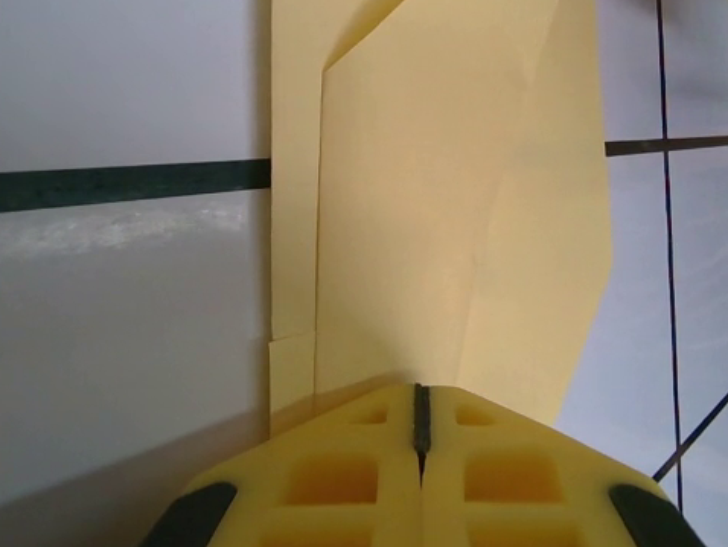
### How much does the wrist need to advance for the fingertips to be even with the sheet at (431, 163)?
~0.029 m

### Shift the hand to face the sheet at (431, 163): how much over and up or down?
Right: 0.002 m, up: 0.030 m

